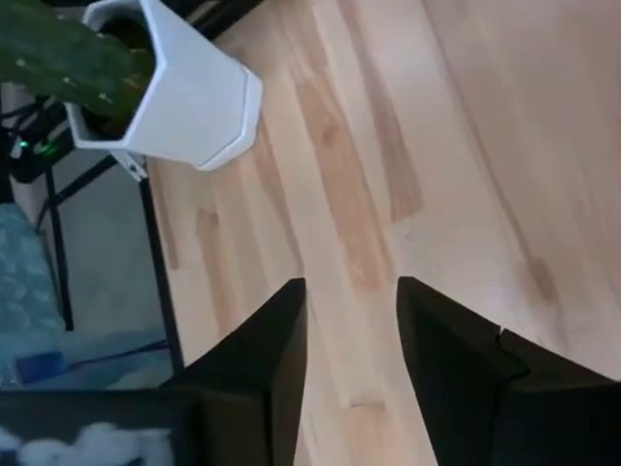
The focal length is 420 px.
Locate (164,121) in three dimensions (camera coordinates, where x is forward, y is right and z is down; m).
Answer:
(0.268, -0.092, -0.071)

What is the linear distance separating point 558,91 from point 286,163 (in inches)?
7.22

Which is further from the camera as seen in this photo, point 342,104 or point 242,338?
point 342,104

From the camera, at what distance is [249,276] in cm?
33.7

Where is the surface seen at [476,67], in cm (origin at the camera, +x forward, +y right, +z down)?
(25.2, 10.1, -10.0)

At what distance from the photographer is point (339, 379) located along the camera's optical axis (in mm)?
288

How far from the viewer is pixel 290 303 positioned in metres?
0.088

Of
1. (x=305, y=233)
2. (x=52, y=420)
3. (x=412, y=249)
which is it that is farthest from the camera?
(x=305, y=233)

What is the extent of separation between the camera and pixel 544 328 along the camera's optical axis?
0.226 metres

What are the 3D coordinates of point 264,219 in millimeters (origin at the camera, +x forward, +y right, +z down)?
(331, -36, -11)

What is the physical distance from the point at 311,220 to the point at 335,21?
0.146m

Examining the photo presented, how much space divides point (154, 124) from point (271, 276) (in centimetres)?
13.6

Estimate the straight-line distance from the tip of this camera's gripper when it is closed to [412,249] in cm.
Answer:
16.7

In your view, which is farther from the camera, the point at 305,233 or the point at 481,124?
the point at 305,233

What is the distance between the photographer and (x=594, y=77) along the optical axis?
0.723 feet

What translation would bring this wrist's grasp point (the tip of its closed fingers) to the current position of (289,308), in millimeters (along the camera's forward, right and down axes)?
(-23, -18, -3)

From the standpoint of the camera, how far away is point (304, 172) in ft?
1.024

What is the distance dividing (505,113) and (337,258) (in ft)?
0.460

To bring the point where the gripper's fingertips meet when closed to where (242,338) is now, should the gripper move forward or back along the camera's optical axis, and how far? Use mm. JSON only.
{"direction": "back", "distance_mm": 34}

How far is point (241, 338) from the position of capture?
0.072 metres

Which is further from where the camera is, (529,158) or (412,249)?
(412,249)

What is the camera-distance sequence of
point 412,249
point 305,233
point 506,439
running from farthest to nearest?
point 305,233
point 412,249
point 506,439

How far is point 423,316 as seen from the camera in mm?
84

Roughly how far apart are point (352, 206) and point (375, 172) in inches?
1.10

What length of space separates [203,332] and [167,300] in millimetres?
51

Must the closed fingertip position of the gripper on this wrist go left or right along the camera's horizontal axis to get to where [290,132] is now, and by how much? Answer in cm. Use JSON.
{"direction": "left", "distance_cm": 2.8}

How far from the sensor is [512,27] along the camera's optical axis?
24.2 centimetres
